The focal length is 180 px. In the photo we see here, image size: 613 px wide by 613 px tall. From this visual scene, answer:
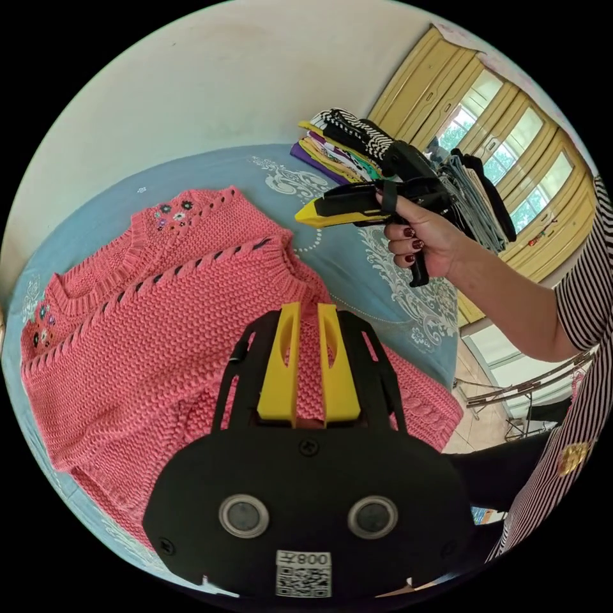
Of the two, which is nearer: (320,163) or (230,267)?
(230,267)

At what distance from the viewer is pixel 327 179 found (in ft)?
1.81

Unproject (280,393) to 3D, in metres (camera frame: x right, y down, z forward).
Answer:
(-0.012, 0.033, 0.069)

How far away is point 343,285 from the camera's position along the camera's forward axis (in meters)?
0.33

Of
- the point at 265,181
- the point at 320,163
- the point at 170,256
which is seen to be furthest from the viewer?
the point at 320,163

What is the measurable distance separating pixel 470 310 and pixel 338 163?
172.5 cm

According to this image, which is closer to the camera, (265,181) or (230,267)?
(230,267)

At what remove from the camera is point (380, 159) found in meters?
0.43

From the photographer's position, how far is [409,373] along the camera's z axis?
267 millimetres

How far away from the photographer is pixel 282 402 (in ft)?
0.21

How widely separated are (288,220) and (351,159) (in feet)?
1.38

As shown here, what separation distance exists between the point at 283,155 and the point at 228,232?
22.35 inches

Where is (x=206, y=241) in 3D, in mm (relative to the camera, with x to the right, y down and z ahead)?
(-151, -103, 229)

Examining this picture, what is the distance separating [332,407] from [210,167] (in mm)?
609

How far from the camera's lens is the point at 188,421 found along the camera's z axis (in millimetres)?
143

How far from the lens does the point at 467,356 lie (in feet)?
4.61

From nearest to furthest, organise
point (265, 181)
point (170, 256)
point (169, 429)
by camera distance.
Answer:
1. point (169, 429)
2. point (170, 256)
3. point (265, 181)

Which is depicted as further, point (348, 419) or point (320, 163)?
point (320, 163)

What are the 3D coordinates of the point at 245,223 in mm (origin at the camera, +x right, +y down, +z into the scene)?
(-106, -147, 269)

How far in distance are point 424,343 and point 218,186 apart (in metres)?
0.60

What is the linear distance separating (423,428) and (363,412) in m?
0.29

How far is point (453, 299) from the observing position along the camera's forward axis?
0.48 m

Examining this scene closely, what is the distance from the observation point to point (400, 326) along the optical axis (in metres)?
0.34
